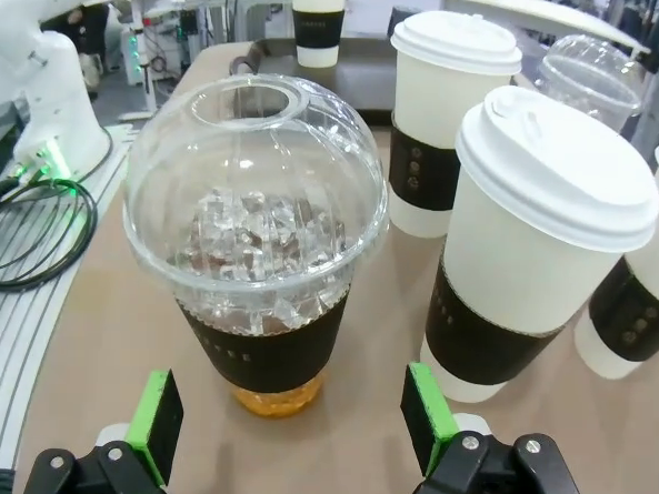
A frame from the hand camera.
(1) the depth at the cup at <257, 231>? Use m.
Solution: Around 0.11 m.
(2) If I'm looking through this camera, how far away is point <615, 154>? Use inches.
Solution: I'd estimate 5 in.
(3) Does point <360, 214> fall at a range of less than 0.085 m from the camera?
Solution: no
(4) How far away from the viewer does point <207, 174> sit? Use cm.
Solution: 11 cm from the camera.
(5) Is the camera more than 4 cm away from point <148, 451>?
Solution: yes
